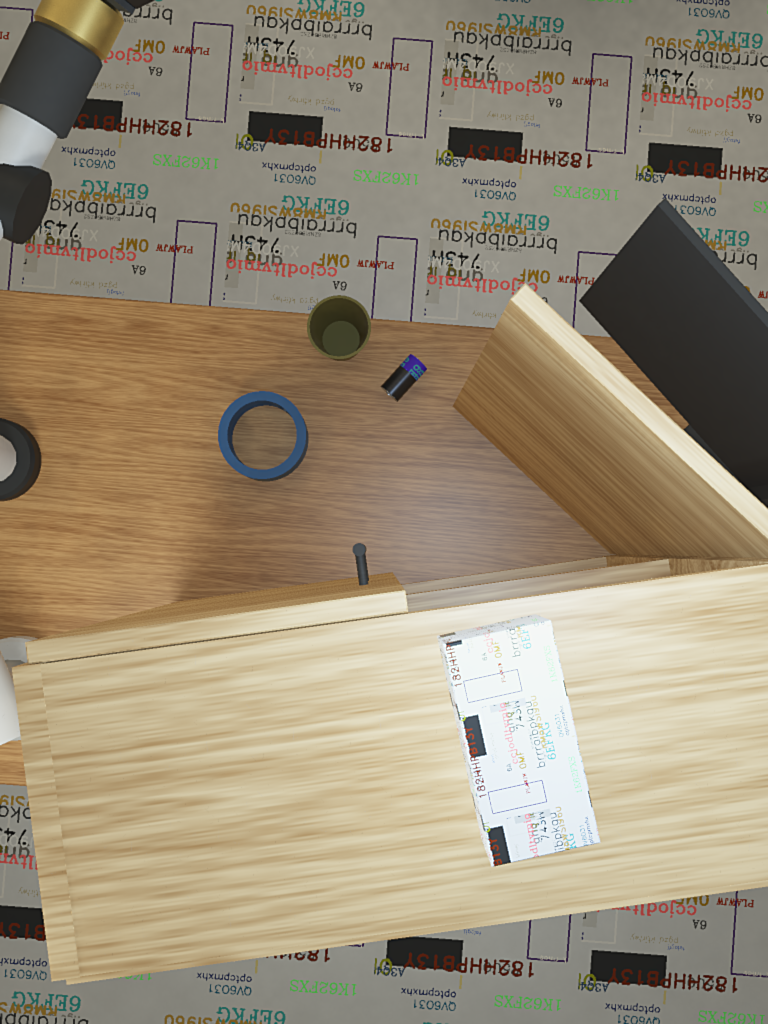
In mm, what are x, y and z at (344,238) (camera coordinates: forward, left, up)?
(2227, 73, 502)

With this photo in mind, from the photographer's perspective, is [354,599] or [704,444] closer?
[354,599]

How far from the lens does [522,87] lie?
2.238 metres

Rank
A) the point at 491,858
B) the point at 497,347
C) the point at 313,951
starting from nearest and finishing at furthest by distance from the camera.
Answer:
the point at 491,858, the point at 497,347, the point at 313,951

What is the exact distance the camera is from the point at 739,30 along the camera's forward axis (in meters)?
2.244

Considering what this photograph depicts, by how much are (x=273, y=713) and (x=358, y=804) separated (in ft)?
0.259

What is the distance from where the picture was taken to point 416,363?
1352 mm

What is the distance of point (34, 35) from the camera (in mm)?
1047

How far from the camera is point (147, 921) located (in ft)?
2.516

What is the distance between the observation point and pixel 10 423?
4.393 feet

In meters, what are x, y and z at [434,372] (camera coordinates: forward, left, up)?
(1.378, -0.057, 0.158)

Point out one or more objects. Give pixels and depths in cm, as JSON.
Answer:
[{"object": "cup", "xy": [339, 327], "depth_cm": 137.4}]

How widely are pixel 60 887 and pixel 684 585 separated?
440 mm

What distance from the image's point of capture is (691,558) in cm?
100.2

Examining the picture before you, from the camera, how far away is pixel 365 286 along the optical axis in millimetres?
2225

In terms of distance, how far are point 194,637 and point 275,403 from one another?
0.594 m

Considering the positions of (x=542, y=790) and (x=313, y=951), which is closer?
(x=542, y=790)

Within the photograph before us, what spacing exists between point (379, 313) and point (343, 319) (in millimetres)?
868
